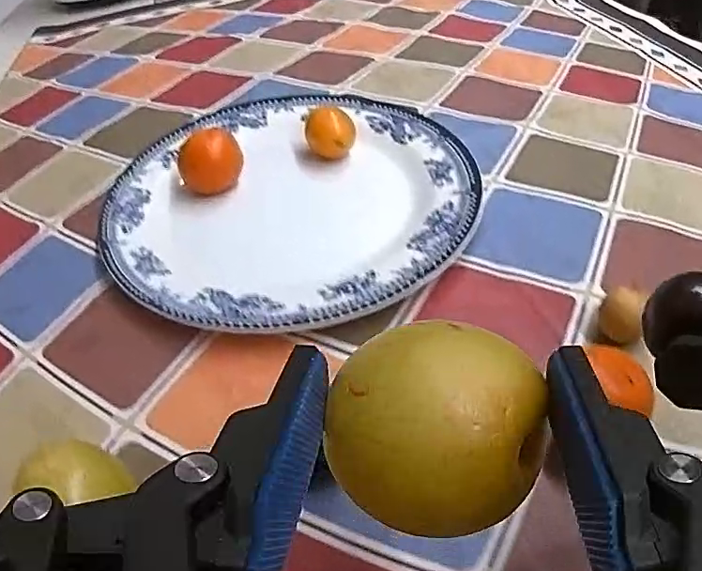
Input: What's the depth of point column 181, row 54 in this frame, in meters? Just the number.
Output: 0.527
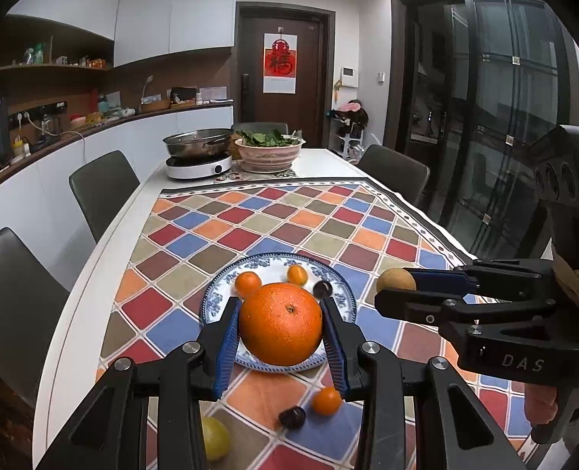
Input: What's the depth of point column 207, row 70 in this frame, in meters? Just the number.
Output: 1.655
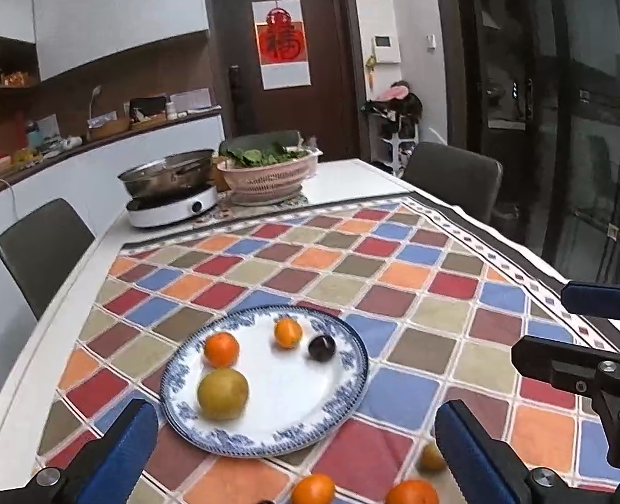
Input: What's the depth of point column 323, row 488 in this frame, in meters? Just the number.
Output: 0.213
